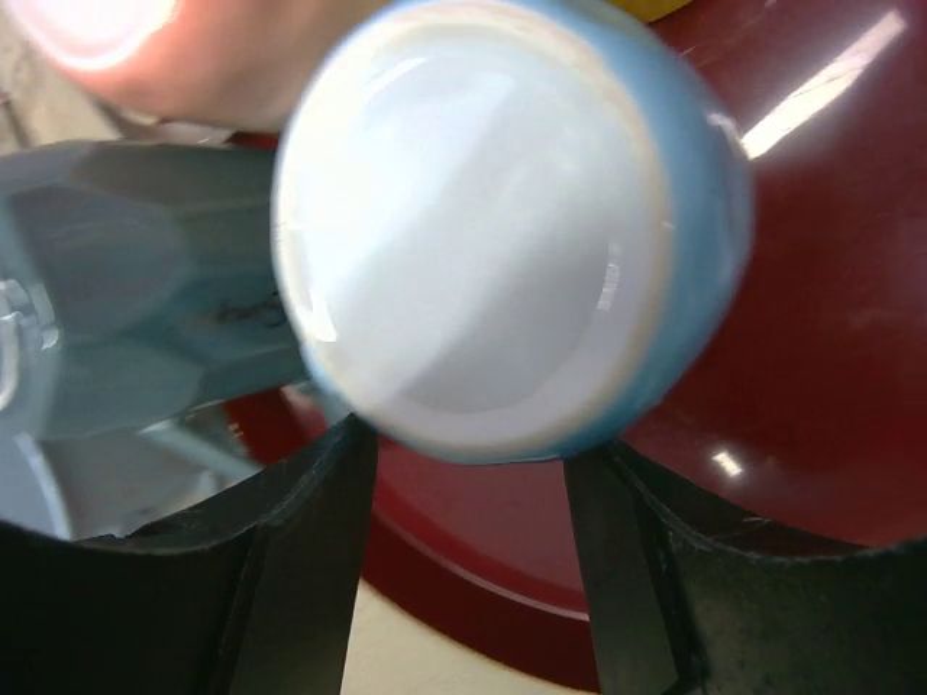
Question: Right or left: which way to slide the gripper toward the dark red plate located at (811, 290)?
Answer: Right

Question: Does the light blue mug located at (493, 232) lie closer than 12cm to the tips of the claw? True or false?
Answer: True

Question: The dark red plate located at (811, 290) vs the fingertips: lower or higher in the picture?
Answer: Higher

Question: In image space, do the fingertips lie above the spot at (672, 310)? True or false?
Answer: False

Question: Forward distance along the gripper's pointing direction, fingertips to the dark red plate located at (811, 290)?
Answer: 2.5cm

